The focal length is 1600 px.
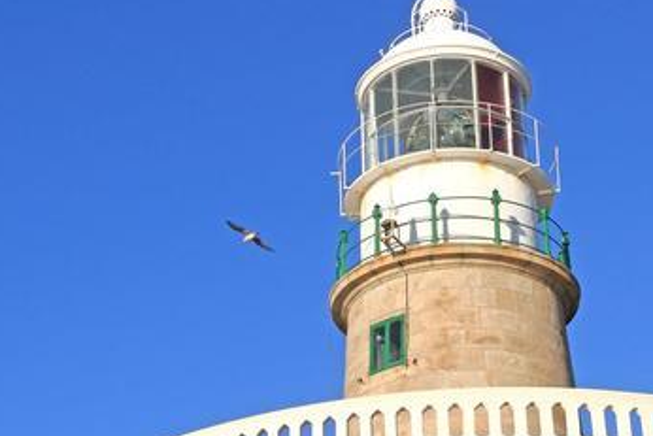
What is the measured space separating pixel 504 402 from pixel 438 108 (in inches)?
367

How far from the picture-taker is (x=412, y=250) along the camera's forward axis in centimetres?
2736

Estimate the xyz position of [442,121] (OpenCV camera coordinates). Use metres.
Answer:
(2.13, -1.76, 29.54)

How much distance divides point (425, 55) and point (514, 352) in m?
6.48

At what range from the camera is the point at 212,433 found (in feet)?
72.2

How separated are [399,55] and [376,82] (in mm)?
680

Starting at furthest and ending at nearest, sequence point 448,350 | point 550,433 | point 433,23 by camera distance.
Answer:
point 433,23 → point 448,350 → point 550,433

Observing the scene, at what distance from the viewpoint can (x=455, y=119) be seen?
97.1 ft

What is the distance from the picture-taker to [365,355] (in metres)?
27.4

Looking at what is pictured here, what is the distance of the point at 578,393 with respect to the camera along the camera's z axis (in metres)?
21.6

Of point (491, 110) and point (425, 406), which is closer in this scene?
point (425, 406)

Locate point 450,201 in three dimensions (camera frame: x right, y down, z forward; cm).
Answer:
(217, -30, 2831)

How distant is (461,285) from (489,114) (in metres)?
4.09

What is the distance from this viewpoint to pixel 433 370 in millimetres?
26202

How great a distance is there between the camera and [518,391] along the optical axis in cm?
2145

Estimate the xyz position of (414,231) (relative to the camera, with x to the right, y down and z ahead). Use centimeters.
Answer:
(153, 23, 2814)

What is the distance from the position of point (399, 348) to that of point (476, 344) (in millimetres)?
1338

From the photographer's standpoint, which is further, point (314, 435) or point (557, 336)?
point (557, 336)

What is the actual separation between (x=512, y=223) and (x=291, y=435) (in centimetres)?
811

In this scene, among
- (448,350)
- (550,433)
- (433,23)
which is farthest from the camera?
(433,23)

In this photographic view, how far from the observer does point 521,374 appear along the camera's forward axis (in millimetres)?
26337

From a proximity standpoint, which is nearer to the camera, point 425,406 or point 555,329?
point 425,406

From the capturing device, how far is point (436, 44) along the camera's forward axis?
30214 millimetres
